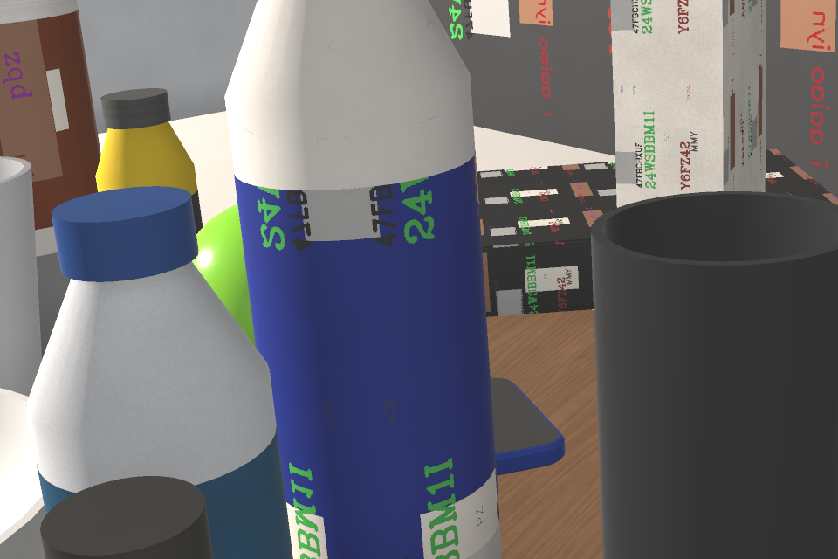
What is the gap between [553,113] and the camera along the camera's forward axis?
101.1cm

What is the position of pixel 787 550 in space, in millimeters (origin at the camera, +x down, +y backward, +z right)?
(66, -308, 89)

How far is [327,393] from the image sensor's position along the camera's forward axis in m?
0.344

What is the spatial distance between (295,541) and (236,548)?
3.54 inches

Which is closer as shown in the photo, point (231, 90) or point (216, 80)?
point (231, 90)

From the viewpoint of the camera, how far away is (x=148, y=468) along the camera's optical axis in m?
0.268

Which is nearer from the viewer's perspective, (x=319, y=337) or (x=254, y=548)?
(x=254, y=548)

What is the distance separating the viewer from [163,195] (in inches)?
11.11

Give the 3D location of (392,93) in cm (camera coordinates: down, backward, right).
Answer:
(-4.7, -32.1, -0.7)

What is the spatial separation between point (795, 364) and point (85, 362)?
15.9 cm

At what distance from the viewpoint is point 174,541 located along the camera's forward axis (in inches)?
8.90

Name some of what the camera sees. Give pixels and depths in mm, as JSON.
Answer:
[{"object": "bottle", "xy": [155, 373], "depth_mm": 268}]

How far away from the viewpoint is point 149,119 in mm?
573

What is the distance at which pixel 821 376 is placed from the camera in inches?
11.73

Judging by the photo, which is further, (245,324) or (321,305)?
(245,324)

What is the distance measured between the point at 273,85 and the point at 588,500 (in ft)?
0.607

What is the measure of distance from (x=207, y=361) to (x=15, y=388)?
271 millimetres

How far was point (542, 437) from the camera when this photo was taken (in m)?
0.456
